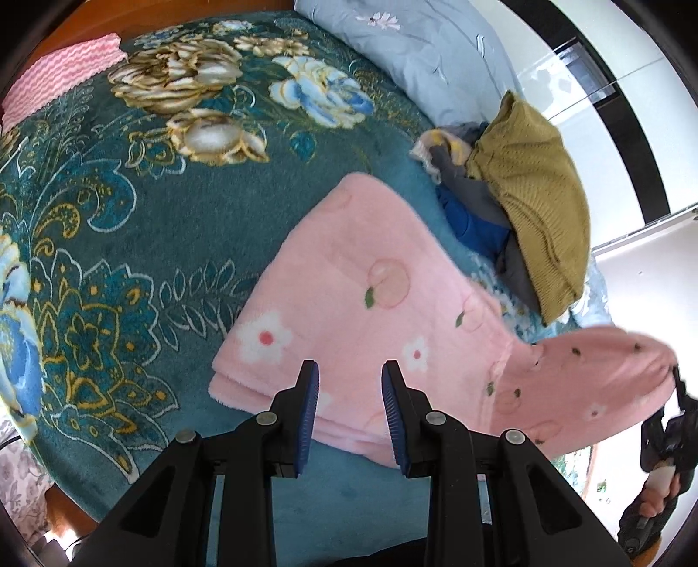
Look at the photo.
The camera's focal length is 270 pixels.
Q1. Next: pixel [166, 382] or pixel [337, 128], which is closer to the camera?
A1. Pixel [166, 382]

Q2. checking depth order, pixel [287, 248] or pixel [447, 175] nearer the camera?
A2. Pixel [287, 248]

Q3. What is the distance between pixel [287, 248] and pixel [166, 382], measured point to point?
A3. 13.6 cm

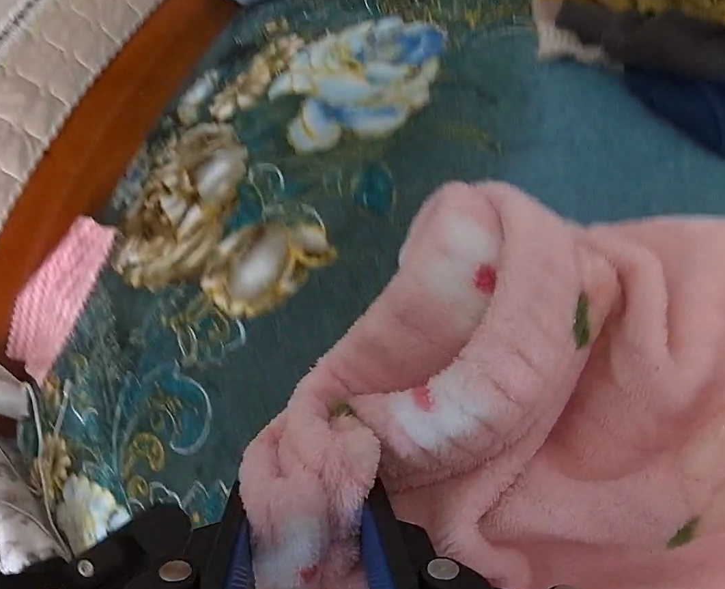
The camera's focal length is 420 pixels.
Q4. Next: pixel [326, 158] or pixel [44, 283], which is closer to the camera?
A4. Pixel [326, 158]

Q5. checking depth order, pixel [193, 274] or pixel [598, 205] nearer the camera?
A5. Pixel [598, 205]

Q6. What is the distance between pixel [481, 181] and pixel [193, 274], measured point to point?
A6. 25.8 cm

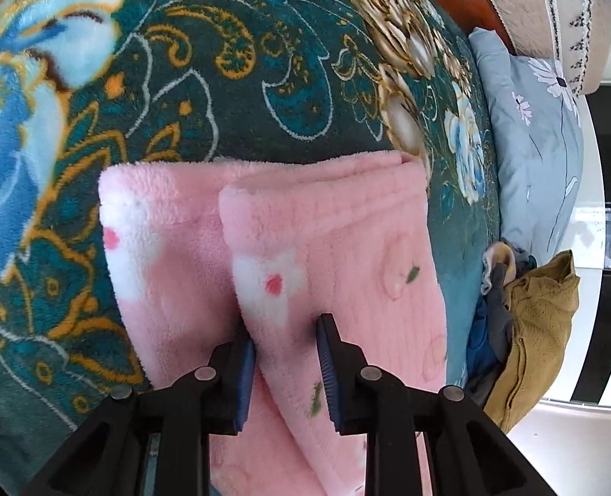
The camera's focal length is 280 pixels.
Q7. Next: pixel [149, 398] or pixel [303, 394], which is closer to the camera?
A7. Pixel [149, 398]

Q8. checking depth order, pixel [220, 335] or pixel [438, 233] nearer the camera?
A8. Pixel [220, 335]

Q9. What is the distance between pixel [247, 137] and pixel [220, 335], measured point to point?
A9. 8.9 cm

